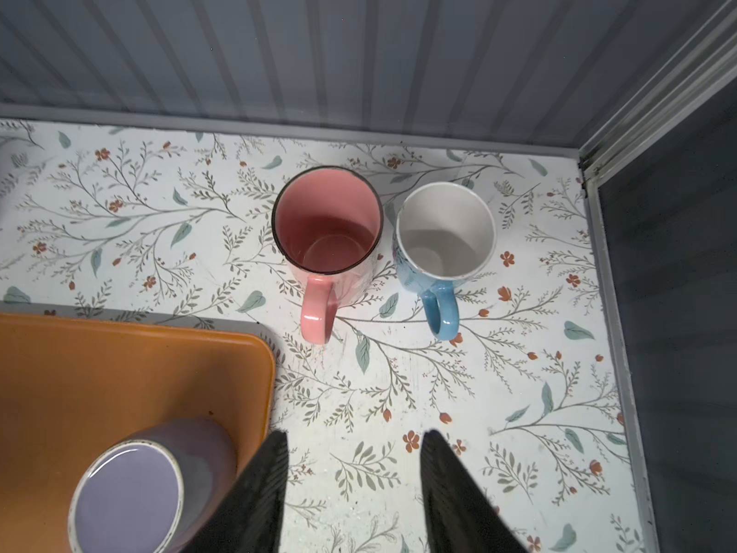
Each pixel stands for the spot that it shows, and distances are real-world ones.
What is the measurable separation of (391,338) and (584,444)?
8.04 inches

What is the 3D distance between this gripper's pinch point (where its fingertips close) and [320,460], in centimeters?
23.3

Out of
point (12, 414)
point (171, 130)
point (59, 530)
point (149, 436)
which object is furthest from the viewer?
point (171, 130)

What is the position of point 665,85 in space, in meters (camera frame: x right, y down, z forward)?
(0.301, -0.181, 0.324)

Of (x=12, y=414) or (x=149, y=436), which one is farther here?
(x=12, y=414)

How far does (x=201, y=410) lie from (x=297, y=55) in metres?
0.36

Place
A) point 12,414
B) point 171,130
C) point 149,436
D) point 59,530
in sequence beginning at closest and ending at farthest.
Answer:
point 149,436 → point 59,530 → point 12,414 → point 171,130

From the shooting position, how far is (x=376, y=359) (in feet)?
1.06

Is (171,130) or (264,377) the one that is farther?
(171,130)

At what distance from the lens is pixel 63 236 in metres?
0.34

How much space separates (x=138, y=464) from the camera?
0.683 feet

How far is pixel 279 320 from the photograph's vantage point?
32.9cm

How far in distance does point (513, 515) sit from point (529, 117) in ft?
1.34

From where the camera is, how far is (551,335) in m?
0.34

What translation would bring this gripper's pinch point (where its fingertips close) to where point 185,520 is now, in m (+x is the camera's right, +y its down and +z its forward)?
(-0.119, 0.106, 0.112)

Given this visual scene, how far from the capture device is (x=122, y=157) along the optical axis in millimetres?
375

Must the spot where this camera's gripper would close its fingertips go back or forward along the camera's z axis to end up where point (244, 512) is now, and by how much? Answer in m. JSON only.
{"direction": "back", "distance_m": 0.031}

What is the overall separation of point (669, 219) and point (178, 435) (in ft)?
1.66

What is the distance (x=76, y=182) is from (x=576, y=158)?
640mm

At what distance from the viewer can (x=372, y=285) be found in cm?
34.5

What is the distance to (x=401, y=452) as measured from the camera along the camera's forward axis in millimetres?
300

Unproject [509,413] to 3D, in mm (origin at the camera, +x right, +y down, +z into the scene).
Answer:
(138, 126, 315)

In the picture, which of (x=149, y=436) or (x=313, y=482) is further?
(x=313, y=482)

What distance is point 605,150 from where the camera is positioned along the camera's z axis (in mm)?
403

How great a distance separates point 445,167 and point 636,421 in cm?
34.4

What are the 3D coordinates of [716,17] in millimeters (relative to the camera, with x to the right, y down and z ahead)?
(300, -209, 277)

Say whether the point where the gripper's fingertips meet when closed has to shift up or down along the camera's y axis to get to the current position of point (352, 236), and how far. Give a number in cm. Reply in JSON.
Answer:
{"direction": "up", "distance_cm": 9.1}
